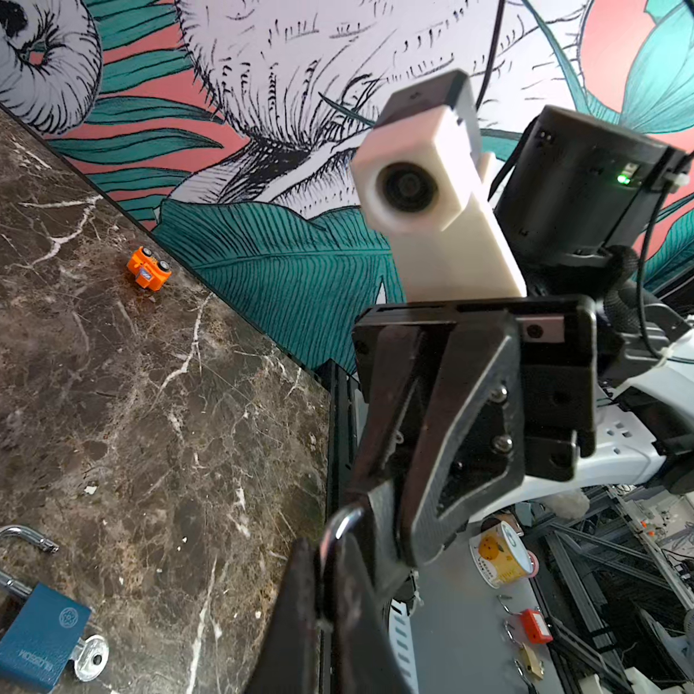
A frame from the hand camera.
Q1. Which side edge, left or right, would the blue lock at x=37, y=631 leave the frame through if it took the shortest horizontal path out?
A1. left

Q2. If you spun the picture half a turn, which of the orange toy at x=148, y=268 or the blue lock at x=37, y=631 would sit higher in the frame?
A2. the blue lock

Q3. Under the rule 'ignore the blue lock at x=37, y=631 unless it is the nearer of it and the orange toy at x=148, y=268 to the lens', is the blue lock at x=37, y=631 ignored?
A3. no

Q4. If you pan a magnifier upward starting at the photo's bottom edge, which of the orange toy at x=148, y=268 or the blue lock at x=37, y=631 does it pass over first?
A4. the blue lock

